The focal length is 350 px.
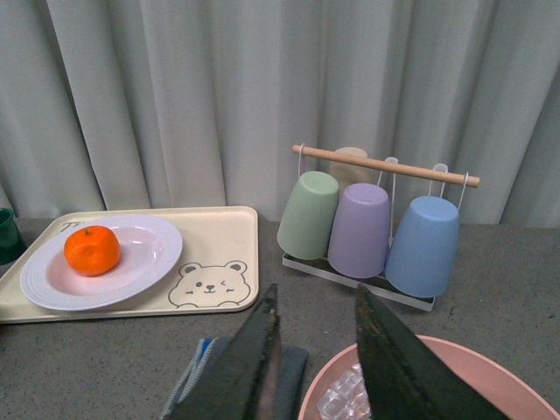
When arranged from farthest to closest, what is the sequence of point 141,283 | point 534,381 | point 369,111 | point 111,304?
point 369,111
point 141,283
point 111,304
point 534,381

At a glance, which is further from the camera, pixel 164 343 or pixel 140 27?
pixel 140 27

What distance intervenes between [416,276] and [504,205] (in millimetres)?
349

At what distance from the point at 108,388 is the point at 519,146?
0.687 meters

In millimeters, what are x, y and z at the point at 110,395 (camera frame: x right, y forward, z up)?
(-181, 368, -194)

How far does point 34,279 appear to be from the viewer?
1.621 feet

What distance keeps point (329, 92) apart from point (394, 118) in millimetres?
123

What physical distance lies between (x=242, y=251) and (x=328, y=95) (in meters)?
0.295

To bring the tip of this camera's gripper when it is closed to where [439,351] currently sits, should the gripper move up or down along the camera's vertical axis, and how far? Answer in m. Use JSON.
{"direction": "down", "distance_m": 0.101}

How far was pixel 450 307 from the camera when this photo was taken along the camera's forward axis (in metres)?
0.474

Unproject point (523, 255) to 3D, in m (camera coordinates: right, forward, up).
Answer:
(0.407, 0.577, -0.068)

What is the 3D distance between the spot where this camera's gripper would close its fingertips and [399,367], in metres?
0.036

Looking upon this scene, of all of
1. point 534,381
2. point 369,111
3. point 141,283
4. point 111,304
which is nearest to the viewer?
point 534,381

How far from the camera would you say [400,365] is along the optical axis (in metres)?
0.069

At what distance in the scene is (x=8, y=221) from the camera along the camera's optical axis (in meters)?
0.568

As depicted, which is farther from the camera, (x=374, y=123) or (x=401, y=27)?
(x=374, y=123)

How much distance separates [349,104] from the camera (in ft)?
1.876

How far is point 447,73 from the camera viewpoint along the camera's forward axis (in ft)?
1.771

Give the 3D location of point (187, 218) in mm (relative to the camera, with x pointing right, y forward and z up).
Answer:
(-179, 674, -8)

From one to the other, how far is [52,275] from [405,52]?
63.3 cm

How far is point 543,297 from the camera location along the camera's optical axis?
19.29 inches

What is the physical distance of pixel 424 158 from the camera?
621 mm

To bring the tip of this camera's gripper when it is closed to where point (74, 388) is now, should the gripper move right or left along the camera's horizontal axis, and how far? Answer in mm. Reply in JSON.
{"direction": "left", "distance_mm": 231}

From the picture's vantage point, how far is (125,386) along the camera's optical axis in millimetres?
376

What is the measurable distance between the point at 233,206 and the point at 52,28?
0.394 metres

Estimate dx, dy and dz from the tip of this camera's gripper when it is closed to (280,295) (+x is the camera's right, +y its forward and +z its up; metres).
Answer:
(-0.008, 0.395, -0.093)

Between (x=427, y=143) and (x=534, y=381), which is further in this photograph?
(x=427, y=143)
